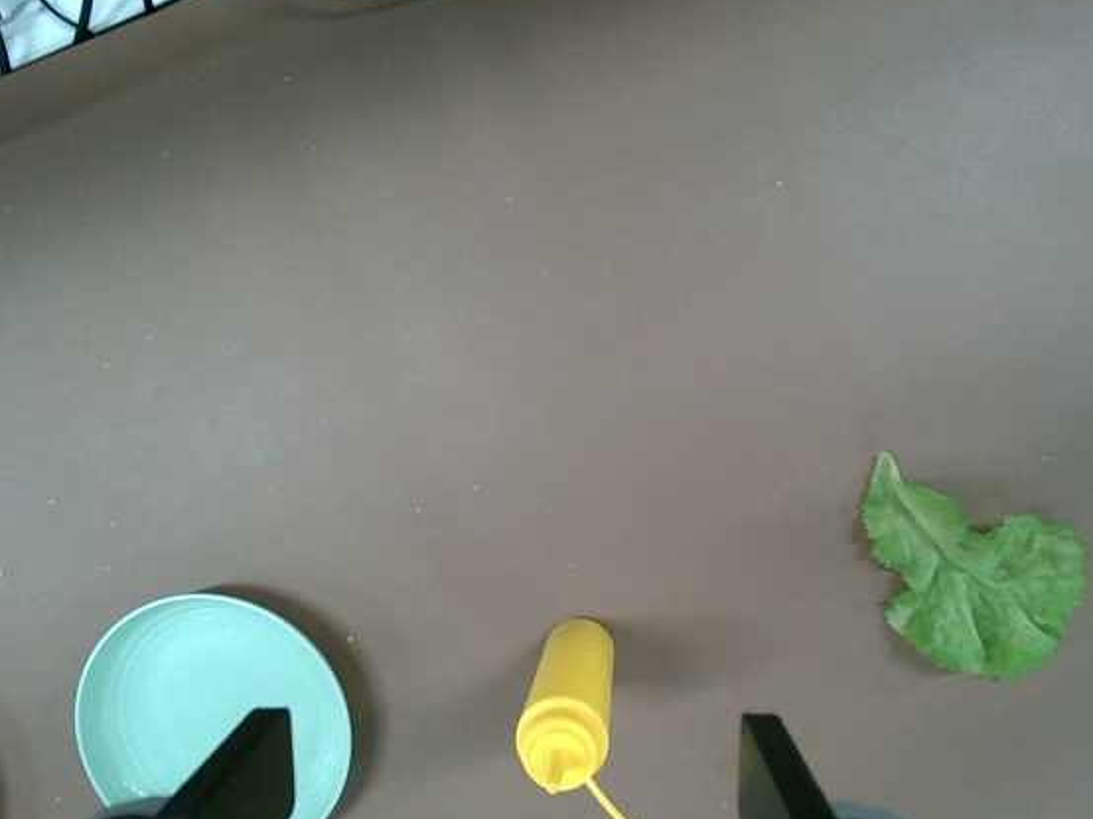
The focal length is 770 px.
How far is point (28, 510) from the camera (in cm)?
54.5
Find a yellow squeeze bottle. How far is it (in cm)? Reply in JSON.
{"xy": [561, 731], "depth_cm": 37.5}
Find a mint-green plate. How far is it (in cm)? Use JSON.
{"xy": [184, 666], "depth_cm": 54.0}
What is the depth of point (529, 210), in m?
0.49
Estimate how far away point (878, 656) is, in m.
0.51
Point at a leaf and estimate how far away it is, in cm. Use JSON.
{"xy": [987, 602], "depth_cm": 48.9}
